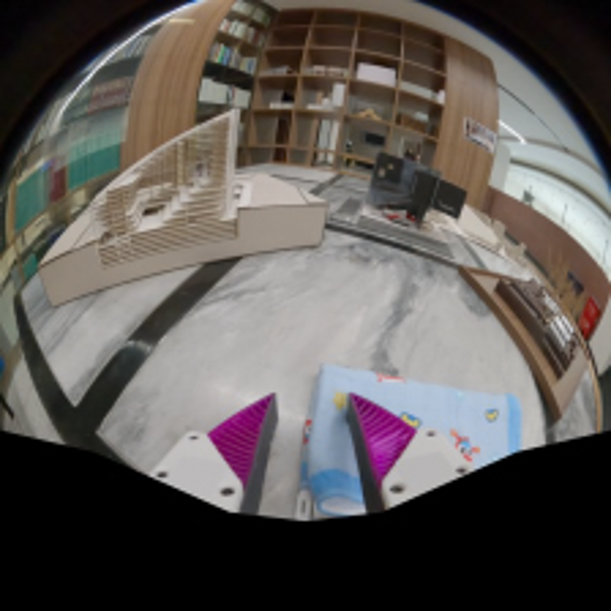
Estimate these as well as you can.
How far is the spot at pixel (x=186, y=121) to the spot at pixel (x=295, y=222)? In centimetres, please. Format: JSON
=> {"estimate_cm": 186.3}
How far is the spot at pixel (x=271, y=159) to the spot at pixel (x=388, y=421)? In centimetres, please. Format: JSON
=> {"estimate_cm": 374.2}
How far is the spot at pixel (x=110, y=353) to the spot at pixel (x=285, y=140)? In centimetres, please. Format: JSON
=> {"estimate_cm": 377.7}
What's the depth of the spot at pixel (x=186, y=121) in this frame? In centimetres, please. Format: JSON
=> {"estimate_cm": 128.4}
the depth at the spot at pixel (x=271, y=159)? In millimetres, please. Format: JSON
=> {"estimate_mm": 3064}
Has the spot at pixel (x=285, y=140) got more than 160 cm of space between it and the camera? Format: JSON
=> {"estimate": true}
